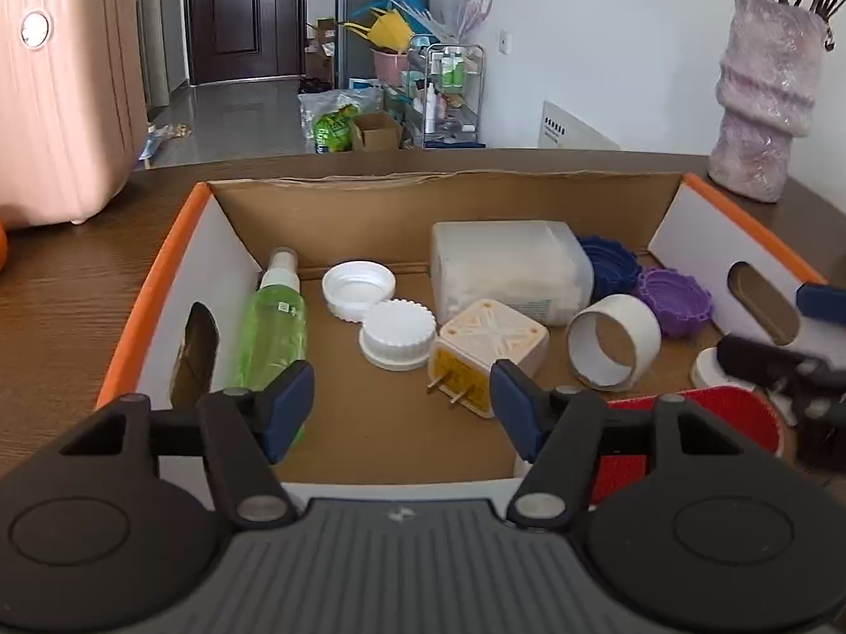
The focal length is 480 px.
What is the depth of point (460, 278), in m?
0.240
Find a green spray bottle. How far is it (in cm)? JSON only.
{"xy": [272, 324], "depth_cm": 21.8}
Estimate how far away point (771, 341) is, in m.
0.210
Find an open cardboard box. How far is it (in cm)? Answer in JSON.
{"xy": [152, 298], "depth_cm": 16.1}
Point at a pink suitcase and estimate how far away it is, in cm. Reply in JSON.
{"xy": [25, 82], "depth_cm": 25.7}
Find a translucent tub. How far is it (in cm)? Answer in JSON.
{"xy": [508, 267], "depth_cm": 24.5}
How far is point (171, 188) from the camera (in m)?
0.402
